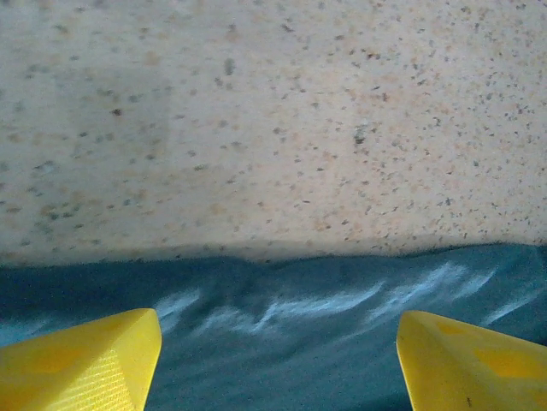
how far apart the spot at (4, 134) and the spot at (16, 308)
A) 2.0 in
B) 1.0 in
A
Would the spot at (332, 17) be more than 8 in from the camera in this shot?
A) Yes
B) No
B
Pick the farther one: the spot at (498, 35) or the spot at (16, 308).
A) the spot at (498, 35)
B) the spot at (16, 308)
A
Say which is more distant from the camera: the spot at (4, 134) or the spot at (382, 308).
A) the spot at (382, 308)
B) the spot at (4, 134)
A
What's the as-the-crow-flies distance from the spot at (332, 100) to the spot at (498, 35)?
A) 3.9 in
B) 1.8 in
A
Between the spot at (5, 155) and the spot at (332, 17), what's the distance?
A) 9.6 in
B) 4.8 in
B
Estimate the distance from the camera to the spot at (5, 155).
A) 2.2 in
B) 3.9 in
B
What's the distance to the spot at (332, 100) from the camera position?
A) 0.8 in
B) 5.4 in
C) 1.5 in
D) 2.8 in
B
